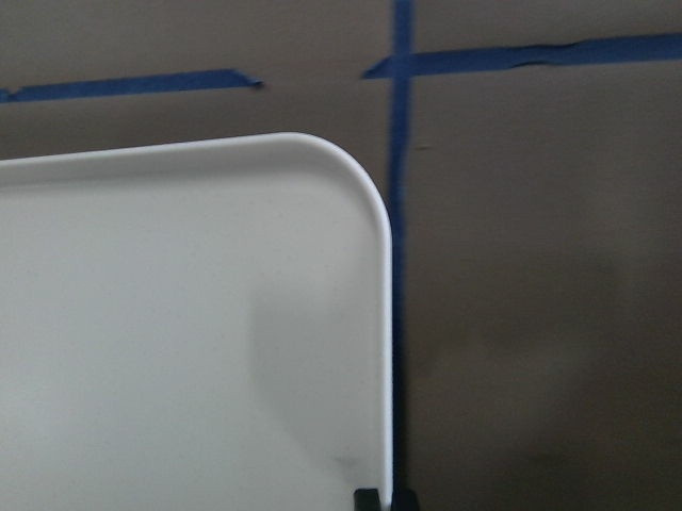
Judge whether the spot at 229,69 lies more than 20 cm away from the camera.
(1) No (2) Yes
2

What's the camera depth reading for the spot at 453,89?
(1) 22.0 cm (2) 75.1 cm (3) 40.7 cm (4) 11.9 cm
1

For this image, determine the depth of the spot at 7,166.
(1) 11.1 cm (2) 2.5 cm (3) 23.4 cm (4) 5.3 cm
3

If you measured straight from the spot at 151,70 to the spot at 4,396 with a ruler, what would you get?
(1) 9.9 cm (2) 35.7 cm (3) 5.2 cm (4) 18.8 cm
4

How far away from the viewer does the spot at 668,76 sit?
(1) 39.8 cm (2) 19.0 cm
2

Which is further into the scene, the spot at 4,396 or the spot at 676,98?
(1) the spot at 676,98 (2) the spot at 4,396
2

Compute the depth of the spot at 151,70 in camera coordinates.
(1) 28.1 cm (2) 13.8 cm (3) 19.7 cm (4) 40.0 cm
1

